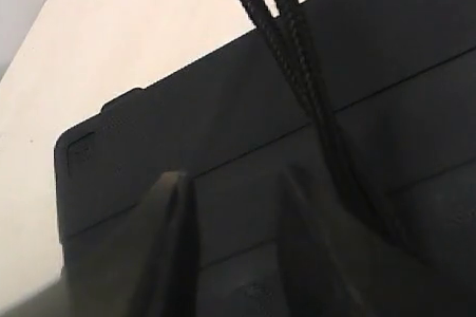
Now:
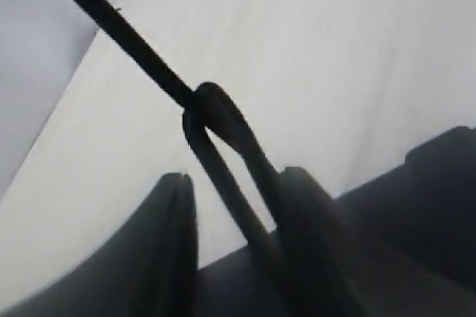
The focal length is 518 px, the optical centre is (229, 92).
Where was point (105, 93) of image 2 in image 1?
out of view
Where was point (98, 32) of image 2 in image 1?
out of view
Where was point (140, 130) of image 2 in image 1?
out of view
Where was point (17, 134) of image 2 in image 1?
out of view
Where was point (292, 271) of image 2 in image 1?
on the gripper
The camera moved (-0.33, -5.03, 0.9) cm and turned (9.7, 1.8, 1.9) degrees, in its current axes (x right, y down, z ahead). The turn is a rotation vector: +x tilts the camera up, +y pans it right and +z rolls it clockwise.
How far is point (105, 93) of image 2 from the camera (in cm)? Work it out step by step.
Same point in image 1: out of view, so can't triangulate
Estimated depth ≈ 45.0 cm
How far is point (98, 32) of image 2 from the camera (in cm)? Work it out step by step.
Same point in image 1: out of view, so can't triangulate
Estimated depth ≈ 51.2 cm
